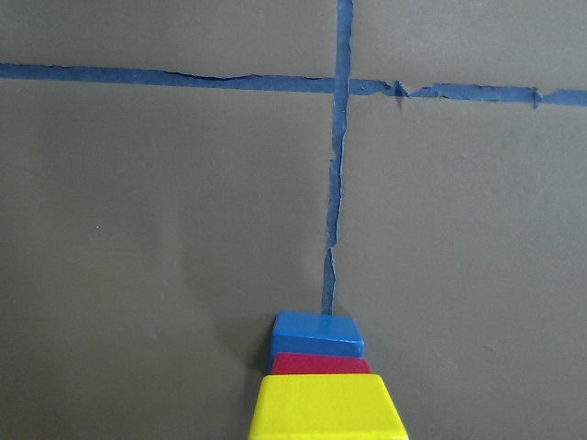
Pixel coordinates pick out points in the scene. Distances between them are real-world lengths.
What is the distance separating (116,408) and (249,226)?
15.1cm

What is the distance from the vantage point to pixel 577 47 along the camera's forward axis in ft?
0.893

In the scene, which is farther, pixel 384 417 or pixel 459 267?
pixel 459 267

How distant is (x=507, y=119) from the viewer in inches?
10.80

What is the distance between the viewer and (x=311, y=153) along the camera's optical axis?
277 mm

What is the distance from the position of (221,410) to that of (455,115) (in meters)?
0.247

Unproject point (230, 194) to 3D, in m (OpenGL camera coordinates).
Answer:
(-0.041, 0.018, -0.279)

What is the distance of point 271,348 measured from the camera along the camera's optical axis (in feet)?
0.758

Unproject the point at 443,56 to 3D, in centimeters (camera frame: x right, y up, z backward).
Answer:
(9.6, 10.7, -27.4)

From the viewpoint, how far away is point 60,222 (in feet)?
0.925

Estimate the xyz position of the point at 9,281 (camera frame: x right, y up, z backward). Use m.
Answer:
(-0.190, -0.040, -0.284)

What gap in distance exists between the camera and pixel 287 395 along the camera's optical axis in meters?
0.166

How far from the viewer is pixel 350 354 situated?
0.228m

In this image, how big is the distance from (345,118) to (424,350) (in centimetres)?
16.0

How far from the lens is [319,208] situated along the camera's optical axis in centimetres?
27.8

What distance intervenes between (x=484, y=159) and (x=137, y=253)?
23.5cm

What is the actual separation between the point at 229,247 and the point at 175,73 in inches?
4.67

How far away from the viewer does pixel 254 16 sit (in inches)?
10.82

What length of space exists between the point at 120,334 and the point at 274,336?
11.8 cm

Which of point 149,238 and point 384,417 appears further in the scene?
point 149,238

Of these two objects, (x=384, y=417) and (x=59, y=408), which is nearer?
(x=384, y=417)
